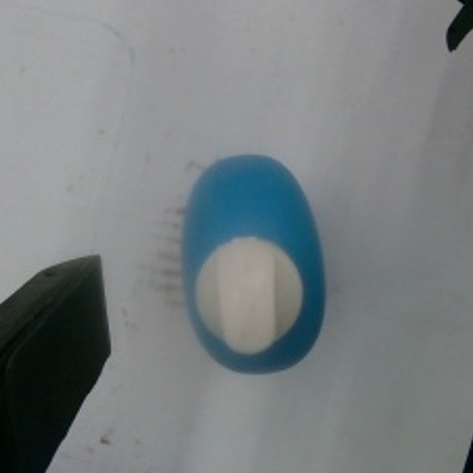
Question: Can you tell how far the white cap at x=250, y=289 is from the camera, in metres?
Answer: about 0.131 m

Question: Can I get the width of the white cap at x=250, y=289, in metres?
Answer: about 0.033 m

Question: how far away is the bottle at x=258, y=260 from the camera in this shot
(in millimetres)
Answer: about 134 mm

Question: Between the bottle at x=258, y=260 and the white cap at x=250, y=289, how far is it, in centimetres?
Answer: about 0.9 cm

